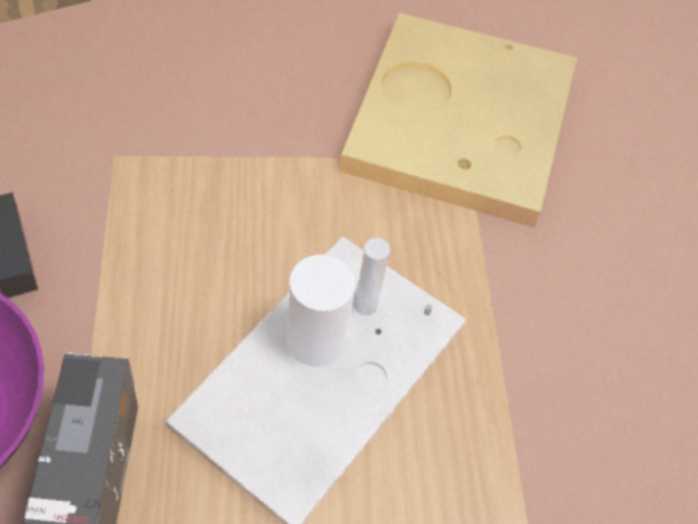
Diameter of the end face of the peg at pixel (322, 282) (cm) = 4
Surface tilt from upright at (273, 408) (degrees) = 90
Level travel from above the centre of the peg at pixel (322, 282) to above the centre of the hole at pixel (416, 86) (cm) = 22
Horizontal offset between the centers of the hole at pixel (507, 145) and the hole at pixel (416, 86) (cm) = 8
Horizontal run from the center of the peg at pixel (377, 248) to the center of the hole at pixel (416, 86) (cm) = 19
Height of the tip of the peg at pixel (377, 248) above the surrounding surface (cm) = 7
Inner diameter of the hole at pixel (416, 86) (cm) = 5
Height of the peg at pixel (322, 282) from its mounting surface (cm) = 7
